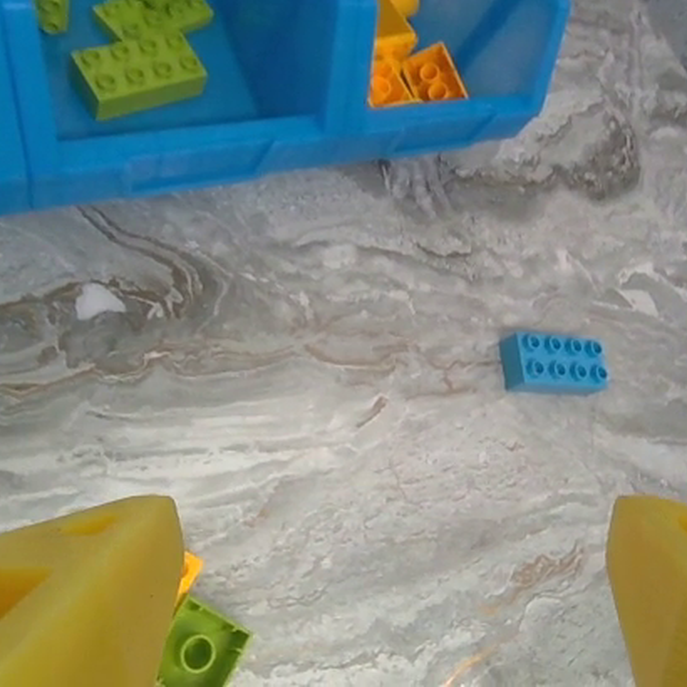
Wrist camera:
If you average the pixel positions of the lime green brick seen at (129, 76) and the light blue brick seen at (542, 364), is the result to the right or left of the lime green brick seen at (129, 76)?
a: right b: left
a
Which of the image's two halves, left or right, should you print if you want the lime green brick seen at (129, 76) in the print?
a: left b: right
a
